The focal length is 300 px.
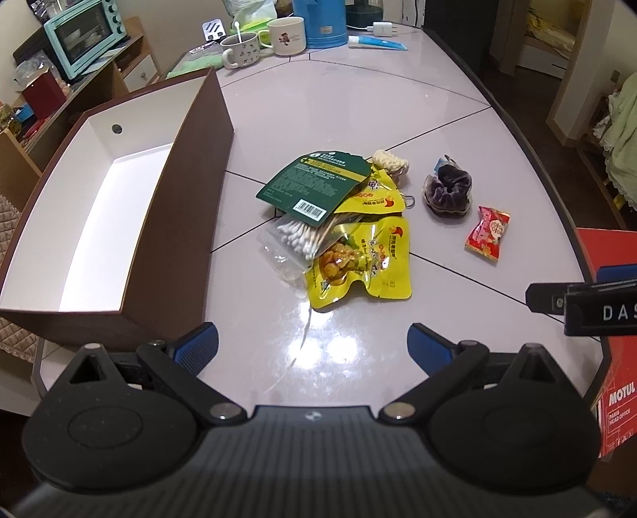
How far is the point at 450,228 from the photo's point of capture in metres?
0.305

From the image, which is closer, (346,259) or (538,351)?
(538,351)

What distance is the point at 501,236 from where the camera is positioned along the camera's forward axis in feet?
0.966

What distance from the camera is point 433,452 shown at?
0.045 meters

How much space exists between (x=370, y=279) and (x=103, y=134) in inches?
18.80

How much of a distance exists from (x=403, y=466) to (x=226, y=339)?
247mm

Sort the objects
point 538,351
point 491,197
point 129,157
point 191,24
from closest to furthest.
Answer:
point 538,351
point 491,197
point 129,157
point 191,24

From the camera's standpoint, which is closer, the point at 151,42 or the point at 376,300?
the point at 376,300

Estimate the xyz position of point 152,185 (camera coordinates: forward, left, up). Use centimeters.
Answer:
(38.1, 23.6, 10.0)

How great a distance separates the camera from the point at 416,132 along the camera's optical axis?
15.46 inches

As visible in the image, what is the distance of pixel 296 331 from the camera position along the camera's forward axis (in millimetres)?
264

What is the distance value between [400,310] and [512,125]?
415 millimetres

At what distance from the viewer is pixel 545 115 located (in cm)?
161.2

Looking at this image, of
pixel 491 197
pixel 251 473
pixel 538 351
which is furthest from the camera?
pixel 491 197

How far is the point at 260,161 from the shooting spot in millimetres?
382

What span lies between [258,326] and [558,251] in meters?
0.365

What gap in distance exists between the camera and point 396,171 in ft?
1.039

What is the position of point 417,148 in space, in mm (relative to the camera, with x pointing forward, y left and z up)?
(374, -144, 144)

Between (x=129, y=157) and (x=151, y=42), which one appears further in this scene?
(x=151, y=42)

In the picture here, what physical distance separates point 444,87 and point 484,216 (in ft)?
1.091

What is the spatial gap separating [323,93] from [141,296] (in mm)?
439

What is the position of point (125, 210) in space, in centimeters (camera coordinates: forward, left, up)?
(36.3, 27.2, 6.2)

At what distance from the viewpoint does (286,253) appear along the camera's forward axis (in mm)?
274
